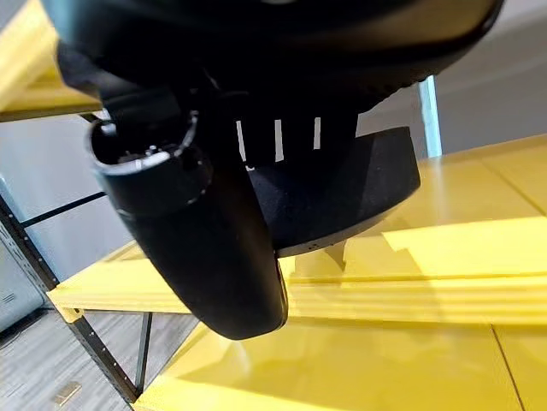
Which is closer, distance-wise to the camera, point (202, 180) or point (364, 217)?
point (202, 180)

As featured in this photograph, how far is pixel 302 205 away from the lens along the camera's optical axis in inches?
3.15

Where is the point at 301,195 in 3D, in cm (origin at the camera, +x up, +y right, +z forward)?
(0.5, 0.9, 8.0)

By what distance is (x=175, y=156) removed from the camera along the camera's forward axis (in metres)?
0.05

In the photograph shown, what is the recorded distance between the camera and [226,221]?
2.40 inches

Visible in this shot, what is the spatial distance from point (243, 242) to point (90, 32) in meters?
0.05

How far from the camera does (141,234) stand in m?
0.06

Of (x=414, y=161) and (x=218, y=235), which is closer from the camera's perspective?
(x=218, y=235)

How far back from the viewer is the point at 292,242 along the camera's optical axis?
78mm

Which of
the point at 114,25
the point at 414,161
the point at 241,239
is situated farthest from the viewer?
the point at 414,161

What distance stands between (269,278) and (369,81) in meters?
0.06

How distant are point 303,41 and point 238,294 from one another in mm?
60

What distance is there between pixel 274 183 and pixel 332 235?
24mm

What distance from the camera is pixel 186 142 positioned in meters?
0.05

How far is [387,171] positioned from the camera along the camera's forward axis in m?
0.09

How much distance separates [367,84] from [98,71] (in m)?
0.06

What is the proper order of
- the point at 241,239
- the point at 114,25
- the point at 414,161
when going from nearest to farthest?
the point at 114,25, the point at 241,239, the point at 414,161

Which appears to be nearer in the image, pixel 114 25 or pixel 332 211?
pixel 114 25

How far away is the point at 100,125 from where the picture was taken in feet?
0.18

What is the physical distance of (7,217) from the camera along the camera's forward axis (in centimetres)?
66.9

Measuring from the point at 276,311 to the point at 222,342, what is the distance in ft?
2.04

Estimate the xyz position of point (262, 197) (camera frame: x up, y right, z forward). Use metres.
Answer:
(0.005, -0.003, 0.080)

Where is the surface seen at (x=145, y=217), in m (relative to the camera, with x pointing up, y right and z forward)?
(-0.001, -0.028, 0.057)
